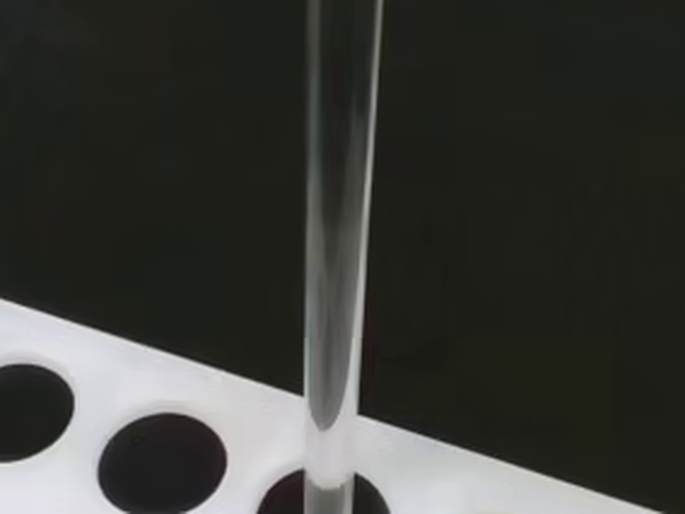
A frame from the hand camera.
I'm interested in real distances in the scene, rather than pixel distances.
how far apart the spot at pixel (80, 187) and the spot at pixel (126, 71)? 0.047 m.
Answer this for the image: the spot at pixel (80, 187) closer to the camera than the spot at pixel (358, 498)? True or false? False.
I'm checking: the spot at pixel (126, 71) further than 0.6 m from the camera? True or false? False.
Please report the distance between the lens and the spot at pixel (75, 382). 0.254 m.
